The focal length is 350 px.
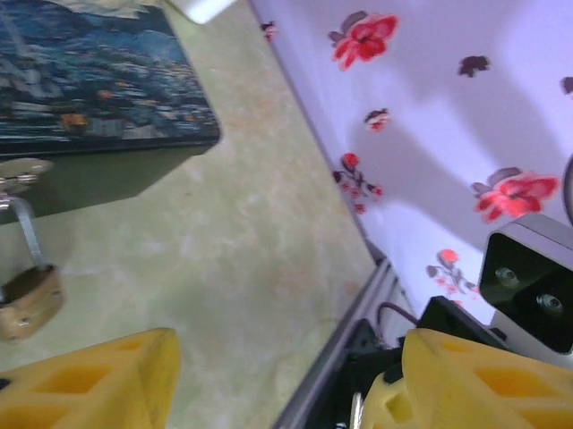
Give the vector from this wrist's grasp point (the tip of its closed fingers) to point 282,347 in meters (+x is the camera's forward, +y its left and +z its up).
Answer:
(0.229, 0.005, -0.093)

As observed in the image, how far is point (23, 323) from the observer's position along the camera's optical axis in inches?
6.24

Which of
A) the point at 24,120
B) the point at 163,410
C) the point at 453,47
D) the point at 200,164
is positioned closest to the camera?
the point at 163,410

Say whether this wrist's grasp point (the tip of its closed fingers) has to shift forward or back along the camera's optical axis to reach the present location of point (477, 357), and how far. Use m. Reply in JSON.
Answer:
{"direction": "back", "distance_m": 0.023}

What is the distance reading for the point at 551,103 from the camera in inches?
20.33

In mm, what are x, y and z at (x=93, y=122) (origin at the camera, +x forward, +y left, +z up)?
(148, 82, 39)

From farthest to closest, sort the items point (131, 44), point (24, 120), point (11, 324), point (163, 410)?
point (131, 44), point (11, 324), point (24, 120), point (163, 410)

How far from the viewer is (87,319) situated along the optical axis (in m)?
0.197

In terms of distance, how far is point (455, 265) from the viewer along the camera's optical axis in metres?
0.623

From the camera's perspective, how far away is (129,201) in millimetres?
251

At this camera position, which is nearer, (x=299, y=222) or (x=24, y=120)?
(x=24, y=120)

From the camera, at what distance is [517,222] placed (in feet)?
0.484

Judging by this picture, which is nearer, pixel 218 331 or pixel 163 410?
pixel 163 410

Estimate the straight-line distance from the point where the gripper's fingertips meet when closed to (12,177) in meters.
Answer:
0.112

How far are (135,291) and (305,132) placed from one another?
16.64 inches

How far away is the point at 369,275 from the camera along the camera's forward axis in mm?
566

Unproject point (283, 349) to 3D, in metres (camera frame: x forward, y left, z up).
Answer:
(0.324, 0.003, -0.124)

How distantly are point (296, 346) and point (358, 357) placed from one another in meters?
0.081

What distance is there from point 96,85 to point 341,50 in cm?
55.2

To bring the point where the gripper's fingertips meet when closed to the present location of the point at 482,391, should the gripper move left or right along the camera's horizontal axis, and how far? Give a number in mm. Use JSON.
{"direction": "right", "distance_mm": 33}

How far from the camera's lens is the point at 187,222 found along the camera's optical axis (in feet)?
0.949

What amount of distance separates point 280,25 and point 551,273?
25.91 inches

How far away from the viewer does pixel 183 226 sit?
0.928 ft

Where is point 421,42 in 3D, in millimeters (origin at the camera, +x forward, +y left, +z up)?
(568, -219, 280)

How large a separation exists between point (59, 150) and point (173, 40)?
0.401ft

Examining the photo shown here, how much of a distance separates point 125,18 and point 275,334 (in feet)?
0.876
